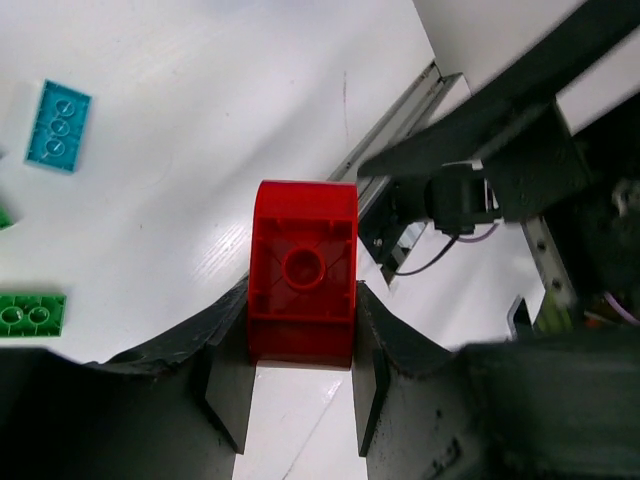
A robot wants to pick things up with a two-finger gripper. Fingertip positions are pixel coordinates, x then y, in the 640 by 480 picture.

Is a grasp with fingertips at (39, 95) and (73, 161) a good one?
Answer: No

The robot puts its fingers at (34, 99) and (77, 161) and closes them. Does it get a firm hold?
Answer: No

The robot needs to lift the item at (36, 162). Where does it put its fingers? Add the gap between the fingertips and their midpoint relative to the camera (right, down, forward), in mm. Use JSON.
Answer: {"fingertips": [[13, 117], [94, 143]], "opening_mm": 54, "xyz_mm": [-208, -89, 307]}

